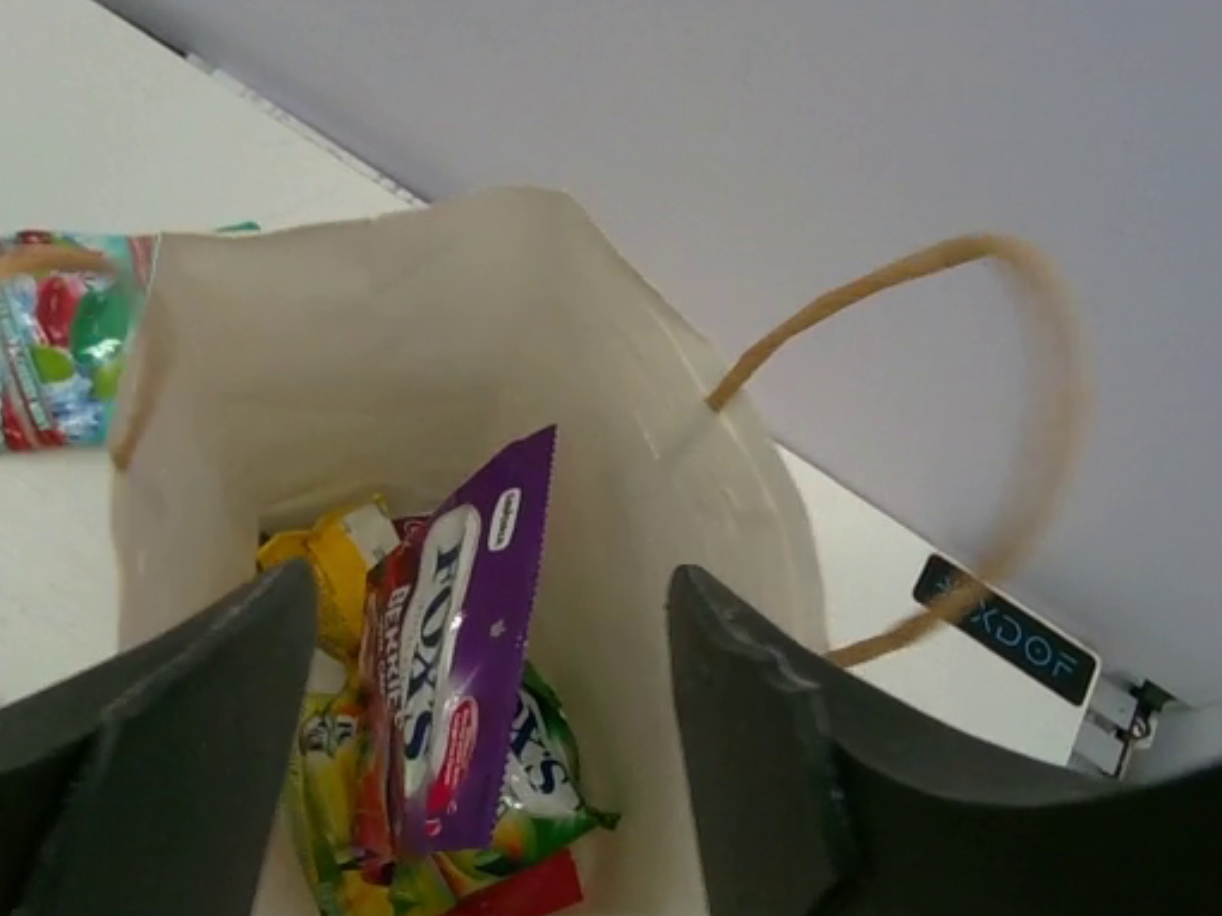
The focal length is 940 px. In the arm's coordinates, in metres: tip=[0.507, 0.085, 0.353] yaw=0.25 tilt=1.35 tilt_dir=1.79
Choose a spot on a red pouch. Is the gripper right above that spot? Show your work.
Red pouch: pixel (493, 900)
Spot straight below the gripper: (400, 825)
Error right in the picture ≈ 0.042 m
Error up in the picture ≈ -0.033 m
Picture right, in the arm's axes = (cos(yaw), sin(yaw)) = (cos(0.25), sin(0.25)) = (0.969, 0.247)
Picture up, in the arm's axes = (-sin(yaw), cos(yaw)) = (-0.247, 0.969)
Move = error right * picture right + error up * picture up = 0.042 * (0.969, 0.247) + (-0.033) * (-0.247, 0.969) = (0.049, -0.022) m
New position = tip + move = (0.507, 0.085) + (0.049, -0.022) = (0.556, 0.063) m
Distance to move = sqrt(0.049^2 + (-0.022)^2) = 0.054 m
Lined up (within 0.02 m)? 0.054 >= 0.02, so no
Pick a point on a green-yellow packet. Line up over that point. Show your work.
Green-yellow packet: pixel (362, 840)
Spot straight below the gripper: (400, 825)
Error right in the picture ≈ -0.016 m
Error up in the picture ≈ -0.011 m
Picture right, in the arm's axes = (cos(yaw), sin(yaw)) = (cos(0.25), sin(0.25)) = (0.969, 0.247)
Picture up, in the arm's axes = (-sin(yaw), cos(yaw)) = (-0.247, 0.969)
Move = error right * picture right + error up * picture up = -0.016 * (0.969, 0.247) + (-0.011) * (-0.247, 0.969) = (-0.013, -0.015) m
New position = tip + move = (0.507, 0.085) + (-0.013, -0.015) = (0.494, 0.070) m
Distance to move = sqrt((-0.013)^2 + (-0.015)^2) = 0.01985 m
Lined up already (within 0.02 m)? 0.01985 < 0.02, so yes
